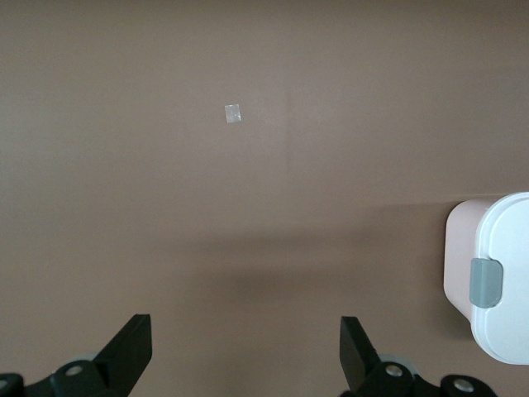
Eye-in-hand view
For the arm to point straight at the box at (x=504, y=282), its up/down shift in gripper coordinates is 2.6 in down.
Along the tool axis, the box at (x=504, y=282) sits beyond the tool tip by 9.8 in.
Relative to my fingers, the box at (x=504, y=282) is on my right.
